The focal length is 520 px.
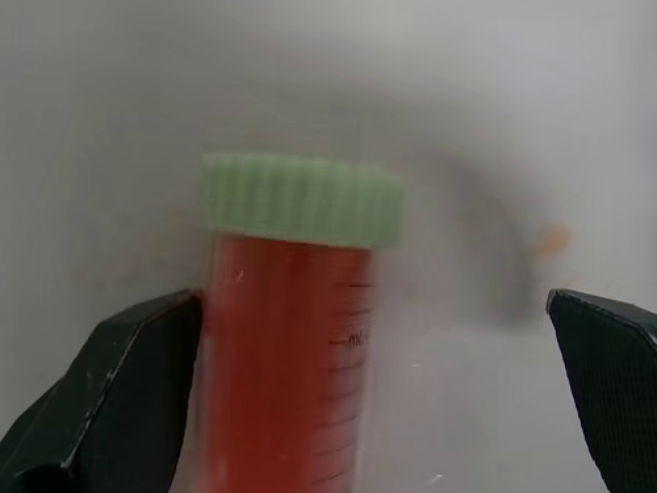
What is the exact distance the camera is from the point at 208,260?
0.11 meters

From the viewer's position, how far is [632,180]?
0.12 meters

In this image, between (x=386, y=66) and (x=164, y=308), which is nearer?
(x=164, y=308)

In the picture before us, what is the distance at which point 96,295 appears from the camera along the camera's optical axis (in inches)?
4.09

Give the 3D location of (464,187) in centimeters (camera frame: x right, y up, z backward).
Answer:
(2.9, 1.3, -11.0)

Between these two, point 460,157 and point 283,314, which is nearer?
point 283,314

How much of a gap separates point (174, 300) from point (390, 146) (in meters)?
0.05

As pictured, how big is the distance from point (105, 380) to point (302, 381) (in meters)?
0.03

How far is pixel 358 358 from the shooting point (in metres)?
0.10

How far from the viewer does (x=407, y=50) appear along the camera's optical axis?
4.22 inches

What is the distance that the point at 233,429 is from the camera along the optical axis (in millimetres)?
86

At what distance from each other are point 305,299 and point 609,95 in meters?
0.08

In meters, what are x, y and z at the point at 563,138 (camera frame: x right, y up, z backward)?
(0.051, 0.024, -0.113)

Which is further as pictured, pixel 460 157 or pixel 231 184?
pixel 460 157

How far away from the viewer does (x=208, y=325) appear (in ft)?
0.30

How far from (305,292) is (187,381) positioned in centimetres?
2.6

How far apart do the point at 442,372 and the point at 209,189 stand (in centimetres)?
6.1

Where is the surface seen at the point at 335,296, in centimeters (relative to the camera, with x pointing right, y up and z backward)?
(0.1, -0.9, -8.9)

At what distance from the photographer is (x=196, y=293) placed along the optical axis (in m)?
0.10

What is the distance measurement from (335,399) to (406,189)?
0.149 feet

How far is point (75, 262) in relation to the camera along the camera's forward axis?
0.338ft
